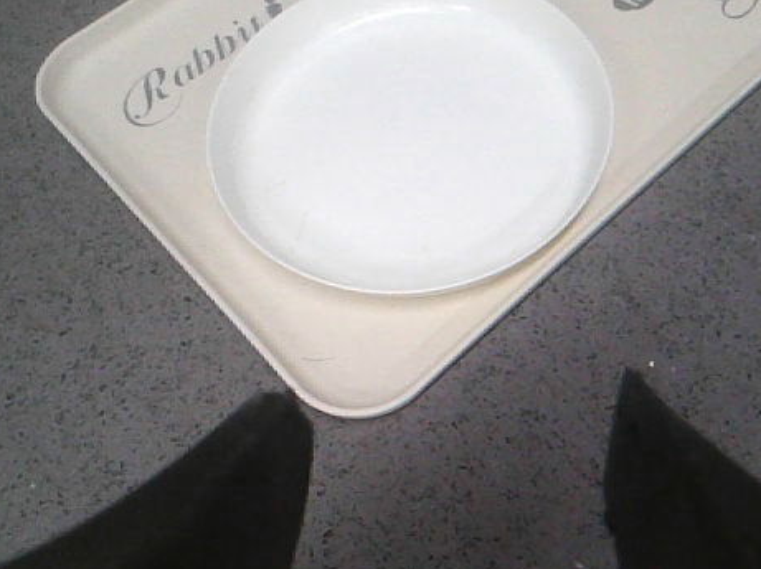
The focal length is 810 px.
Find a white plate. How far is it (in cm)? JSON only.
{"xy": [411, 127], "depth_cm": 38.4}
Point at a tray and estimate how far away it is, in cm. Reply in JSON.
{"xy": [694, 0], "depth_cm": 41.5}
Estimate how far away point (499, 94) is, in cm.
39.0
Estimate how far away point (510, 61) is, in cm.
39.8
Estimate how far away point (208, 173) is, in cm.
38.3
